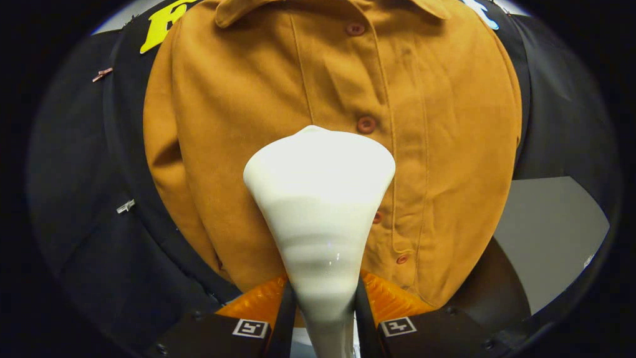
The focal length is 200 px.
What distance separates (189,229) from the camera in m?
0.199

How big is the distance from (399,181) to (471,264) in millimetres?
175

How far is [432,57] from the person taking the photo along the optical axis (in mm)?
125

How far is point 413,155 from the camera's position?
0.159m

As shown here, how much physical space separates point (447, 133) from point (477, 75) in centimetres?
8.3

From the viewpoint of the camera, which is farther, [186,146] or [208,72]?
[186,146]

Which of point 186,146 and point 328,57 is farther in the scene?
point 186,146

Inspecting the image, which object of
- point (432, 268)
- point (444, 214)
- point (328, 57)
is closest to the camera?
point (328, 57)

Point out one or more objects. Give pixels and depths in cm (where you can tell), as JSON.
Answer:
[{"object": "white garment steamer", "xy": [321, 204], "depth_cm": 11.8}, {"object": "grey panel", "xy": [545, 235]}, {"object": "mustard-brown shirt", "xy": [232, 141], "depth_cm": 16.0}, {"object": "small square marker tag", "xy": [250, 327], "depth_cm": 5.9}, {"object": "collar", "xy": [426, 0]}]

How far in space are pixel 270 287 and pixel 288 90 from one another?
0.165 m

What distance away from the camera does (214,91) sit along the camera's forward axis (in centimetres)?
14.1

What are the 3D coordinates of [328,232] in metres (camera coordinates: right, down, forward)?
(0.006, 0.036, 0.115)

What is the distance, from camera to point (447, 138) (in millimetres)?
150

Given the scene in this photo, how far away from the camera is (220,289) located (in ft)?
2.513

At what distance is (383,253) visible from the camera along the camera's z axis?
19.5 cm

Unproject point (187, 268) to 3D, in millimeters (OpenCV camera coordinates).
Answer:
(-621, 471, 725)

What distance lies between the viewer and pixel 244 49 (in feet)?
0.432

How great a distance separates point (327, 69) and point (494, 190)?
0.215 meters
